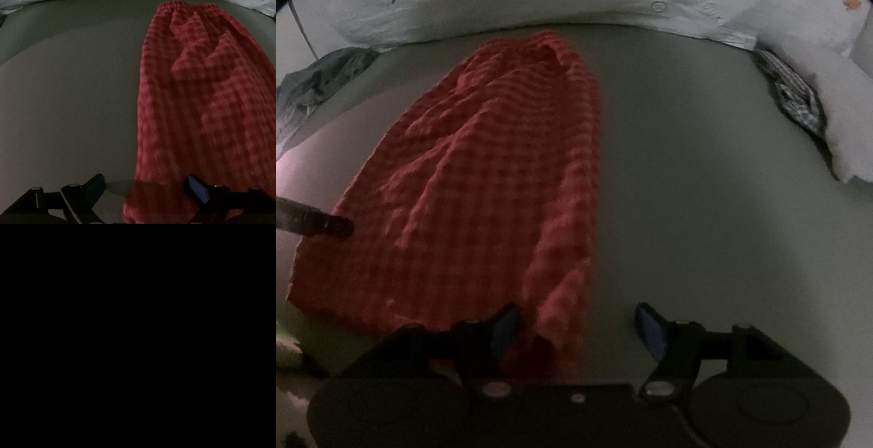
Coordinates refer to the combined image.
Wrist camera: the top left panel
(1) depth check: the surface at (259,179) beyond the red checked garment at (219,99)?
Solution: No.
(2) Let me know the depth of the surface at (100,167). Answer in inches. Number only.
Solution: 6.5
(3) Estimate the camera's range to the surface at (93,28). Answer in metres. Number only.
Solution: 0.276
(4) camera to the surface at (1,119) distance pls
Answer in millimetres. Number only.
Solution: 194
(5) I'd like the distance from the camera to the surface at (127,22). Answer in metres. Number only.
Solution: 0.281
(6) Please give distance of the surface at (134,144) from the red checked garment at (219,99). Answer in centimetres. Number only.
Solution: 11.0
